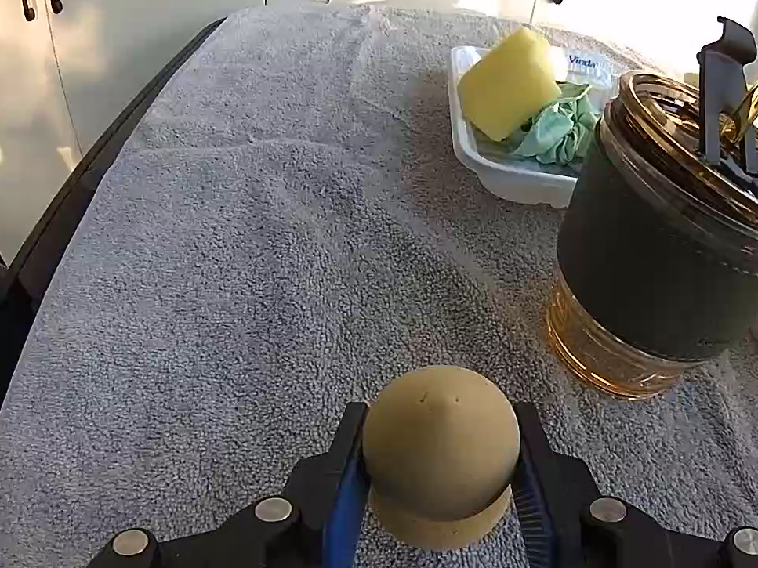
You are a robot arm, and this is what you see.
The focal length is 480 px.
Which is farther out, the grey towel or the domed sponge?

The grey towel, by depth.

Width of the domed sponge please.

It's about 3.3 cm across.

